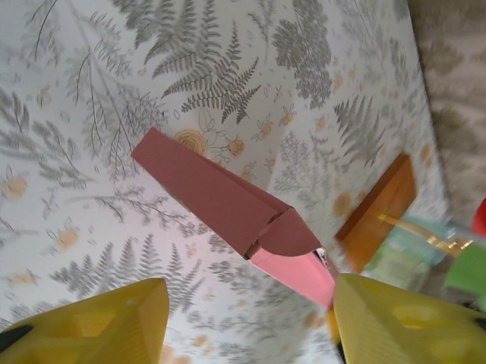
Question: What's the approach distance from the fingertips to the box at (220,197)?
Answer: around 0.073 m

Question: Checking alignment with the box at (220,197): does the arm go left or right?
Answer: left

